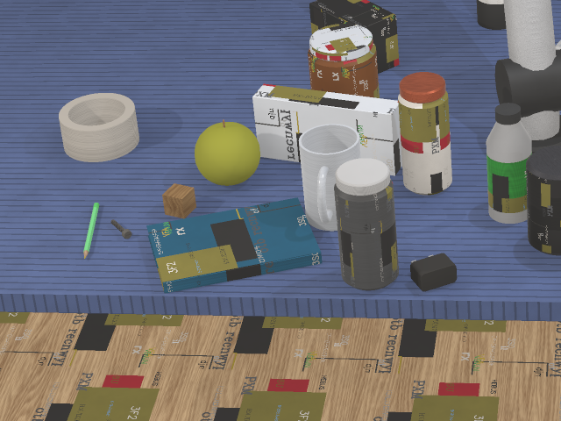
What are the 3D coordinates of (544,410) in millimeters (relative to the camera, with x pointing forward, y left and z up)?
(3476, -474, -357)

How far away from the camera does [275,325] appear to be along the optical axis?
3.770 m

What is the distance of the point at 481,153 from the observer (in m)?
2.476

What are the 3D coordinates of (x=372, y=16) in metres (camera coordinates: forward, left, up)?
(2.657, -0.125, 0.266)

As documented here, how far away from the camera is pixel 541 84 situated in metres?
2.374

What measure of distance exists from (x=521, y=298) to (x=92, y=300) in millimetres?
503

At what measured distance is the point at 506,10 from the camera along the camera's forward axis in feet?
7.796

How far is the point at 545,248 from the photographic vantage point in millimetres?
2259

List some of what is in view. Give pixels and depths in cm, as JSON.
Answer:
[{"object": "jar", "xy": [366, 224], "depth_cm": 218.1}]

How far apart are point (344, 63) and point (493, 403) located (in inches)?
47.41

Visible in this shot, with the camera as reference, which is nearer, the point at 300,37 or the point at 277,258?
the point at 277,258

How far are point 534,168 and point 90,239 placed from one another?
0.551 meters

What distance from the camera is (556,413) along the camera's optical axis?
11.366 ft

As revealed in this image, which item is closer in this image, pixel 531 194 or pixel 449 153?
pixel 531 194

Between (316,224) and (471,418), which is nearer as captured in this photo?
(316,224)

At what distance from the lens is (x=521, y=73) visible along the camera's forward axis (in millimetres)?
2375

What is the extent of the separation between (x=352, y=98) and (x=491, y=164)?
0.229 metres

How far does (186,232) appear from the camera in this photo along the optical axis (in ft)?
7.703
